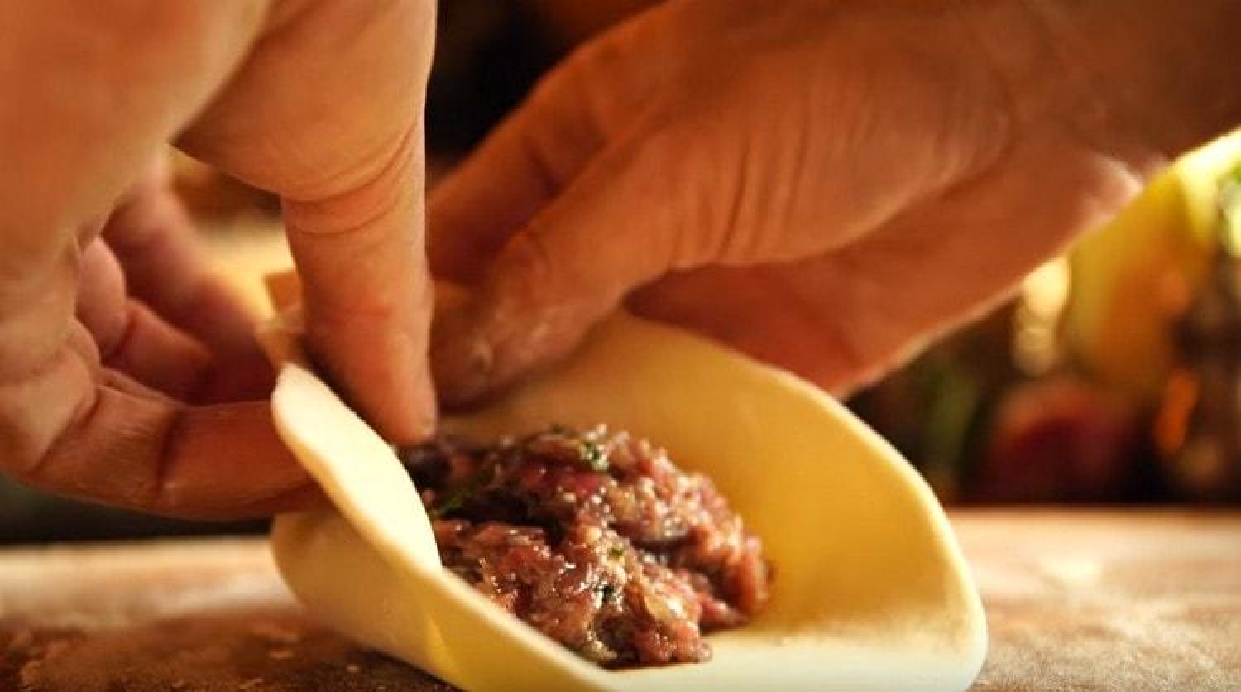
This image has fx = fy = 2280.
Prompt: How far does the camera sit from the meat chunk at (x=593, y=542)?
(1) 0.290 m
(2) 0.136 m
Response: 1

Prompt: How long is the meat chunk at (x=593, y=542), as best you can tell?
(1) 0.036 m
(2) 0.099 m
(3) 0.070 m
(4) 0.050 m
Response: 4

